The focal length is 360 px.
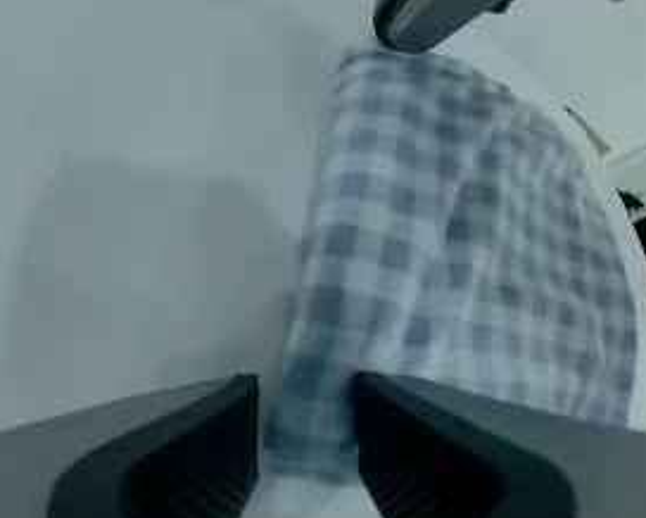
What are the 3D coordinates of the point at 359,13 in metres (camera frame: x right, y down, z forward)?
(0.031, -0.197, 0.247)

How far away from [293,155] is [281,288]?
0.202 feet

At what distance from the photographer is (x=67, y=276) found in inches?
3.56

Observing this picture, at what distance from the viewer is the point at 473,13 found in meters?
0.139

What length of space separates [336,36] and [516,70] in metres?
0.462

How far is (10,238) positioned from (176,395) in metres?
0.065

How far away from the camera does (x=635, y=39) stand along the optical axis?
621 millimetres

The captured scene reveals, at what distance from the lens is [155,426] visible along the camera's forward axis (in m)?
0.074

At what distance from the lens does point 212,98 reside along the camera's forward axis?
13.8 centimetres

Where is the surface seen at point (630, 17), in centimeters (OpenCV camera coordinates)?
(70.9, -51.5, 55.3)

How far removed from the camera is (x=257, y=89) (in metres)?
0.154

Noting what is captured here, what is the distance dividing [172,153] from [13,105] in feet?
0.192

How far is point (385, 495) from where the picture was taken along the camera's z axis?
9.6 cm

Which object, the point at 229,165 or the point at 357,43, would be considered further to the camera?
the point at 357,43

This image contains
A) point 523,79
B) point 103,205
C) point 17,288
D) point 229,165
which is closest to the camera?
point 17,288

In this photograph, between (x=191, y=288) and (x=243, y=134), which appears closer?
(x=191, y=288)

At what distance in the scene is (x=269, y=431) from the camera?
0.113 metres

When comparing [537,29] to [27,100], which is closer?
[27,100]

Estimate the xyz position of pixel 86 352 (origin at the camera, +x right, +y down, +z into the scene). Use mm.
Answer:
(-64, 28, 88)

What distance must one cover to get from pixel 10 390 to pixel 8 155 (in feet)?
0.227

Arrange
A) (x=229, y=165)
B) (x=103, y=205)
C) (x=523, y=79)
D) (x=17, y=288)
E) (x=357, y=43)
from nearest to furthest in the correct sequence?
(x=17, y=288) → (x=103, y=205) → (x=229, y=165) → (x=357, y=43) → (x=523, y=79)

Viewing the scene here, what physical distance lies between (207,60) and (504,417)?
0.556ft

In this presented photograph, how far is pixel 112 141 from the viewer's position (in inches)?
4.26
